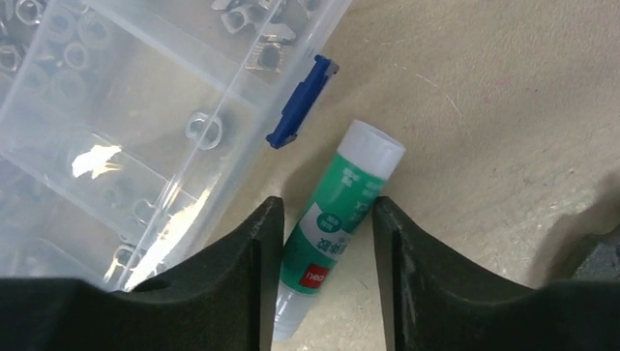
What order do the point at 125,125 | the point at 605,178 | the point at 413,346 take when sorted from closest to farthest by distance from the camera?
the point at 413,346 < the point at 605,178 < the point at 125,125

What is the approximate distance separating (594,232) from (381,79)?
93 mm

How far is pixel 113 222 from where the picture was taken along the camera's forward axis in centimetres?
16.7

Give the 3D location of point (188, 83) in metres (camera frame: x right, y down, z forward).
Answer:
(-0.043, -0.033, 0.151)

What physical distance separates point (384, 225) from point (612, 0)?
0.10 metres

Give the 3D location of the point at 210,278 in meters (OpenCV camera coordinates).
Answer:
(-0.020, 0.021, 0.086)

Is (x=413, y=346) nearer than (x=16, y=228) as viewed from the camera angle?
Yes

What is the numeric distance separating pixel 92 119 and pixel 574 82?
0.17 meters

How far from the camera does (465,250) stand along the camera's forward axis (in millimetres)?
152

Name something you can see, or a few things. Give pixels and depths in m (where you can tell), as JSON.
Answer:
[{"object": "blue latch", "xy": [302, 100], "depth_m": 0.107}, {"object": "green-and-white glue stick", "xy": [341, 204], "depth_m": 0.137}, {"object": "clear plastic parts box", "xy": [90, 69]}]

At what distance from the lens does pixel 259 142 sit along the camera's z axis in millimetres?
149

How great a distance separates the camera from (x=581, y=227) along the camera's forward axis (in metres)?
0.14

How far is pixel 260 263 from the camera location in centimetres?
10.5

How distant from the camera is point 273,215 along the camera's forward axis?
0.453 ft

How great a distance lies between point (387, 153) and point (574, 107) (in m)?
0.07

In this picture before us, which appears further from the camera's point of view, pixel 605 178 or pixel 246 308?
pixel 605 178

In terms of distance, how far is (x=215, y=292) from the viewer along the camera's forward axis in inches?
2.81

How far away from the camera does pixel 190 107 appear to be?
153 mm
